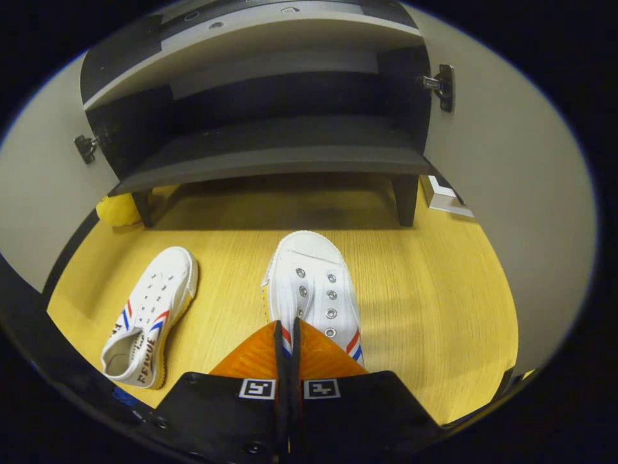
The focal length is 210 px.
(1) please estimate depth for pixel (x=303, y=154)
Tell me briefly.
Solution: 0.209 m from the camera.
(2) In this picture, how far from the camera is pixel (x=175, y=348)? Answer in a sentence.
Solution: I'd say 0.156 m.
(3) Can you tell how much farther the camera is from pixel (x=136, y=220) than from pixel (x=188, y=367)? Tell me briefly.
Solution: Something like 0.170 m.
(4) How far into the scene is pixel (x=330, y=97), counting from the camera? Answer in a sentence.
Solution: The camera is 0.334 m from pixel (x=330, y=97).
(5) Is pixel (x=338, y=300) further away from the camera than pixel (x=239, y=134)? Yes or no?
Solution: No
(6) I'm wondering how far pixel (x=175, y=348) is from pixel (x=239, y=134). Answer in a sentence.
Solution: That's roughly 0.364 m.
